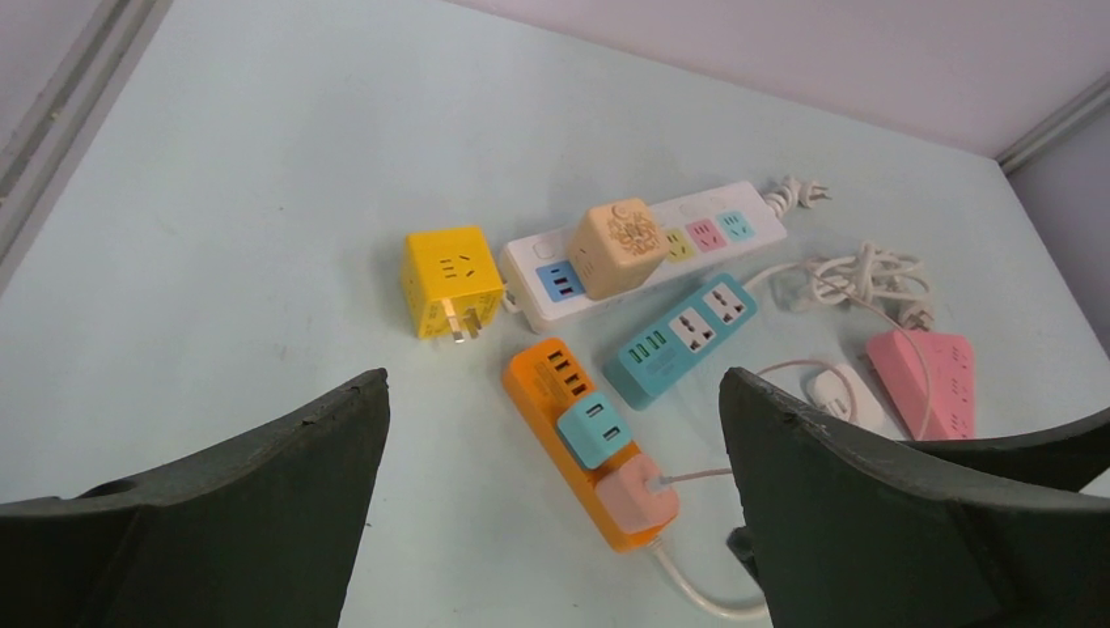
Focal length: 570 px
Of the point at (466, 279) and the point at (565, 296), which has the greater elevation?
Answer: the point at (466, 279)
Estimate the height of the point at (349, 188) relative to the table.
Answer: 0 millimetres
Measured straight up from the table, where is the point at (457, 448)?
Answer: 0 millimetres
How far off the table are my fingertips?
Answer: 265 millimetres
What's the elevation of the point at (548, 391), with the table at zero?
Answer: 32 millimetres
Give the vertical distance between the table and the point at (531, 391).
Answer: 31 millimetres
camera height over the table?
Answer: 397 millimetres
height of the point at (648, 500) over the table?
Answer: 74 millimetres
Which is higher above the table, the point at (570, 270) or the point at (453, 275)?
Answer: the point at (453, 275)
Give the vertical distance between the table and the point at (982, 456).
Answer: 225 millimetres
